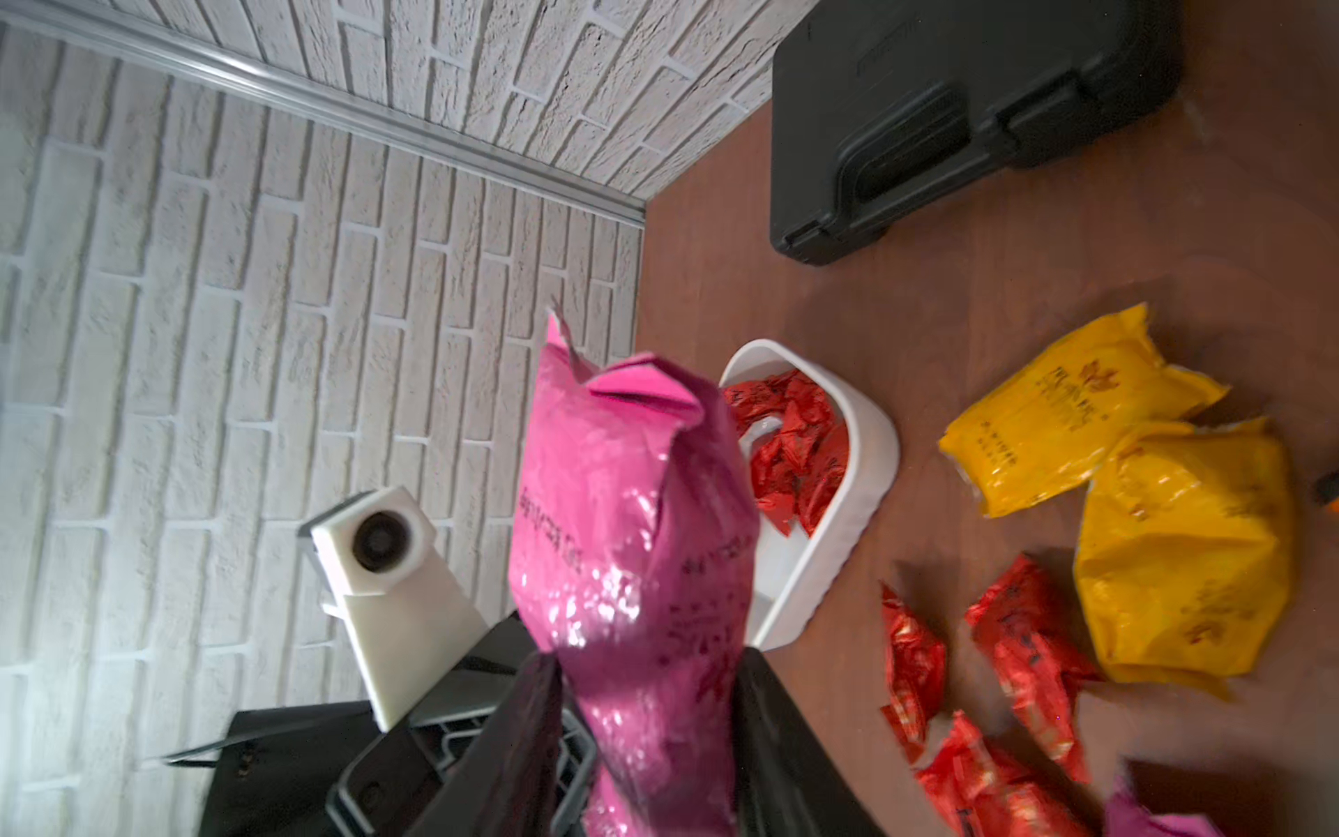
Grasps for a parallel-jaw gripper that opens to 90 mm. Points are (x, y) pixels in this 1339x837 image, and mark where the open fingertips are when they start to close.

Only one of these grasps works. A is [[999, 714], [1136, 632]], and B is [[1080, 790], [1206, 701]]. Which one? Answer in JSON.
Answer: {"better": "A", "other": "slips"}

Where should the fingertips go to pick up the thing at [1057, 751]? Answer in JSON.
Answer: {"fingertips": [[1001, 700], [1093, 605]]}

